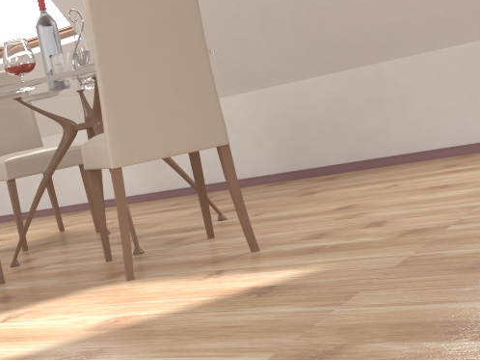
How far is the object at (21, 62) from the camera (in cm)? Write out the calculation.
Endpoints: (21, 38), (21, 81)
Physical size ≈ 17.7 cm
Apparent size = 81 − 38 = 43 px
Focal length ≈ 850 px
Depth = focal length × physical size ÷ apparent size = 850 × 17.7 ÷ 43 = 349.9 cm
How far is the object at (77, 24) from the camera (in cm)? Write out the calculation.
Endpoints: (76, 8), (76, 69)
Physical size ≈ 27.7 cm
Apparent size = 69 − 8 = 61 px
Depth = focal length × physical size ÷ apparent size = 850 × 27.7 ÷ 61 = 386.0 cm
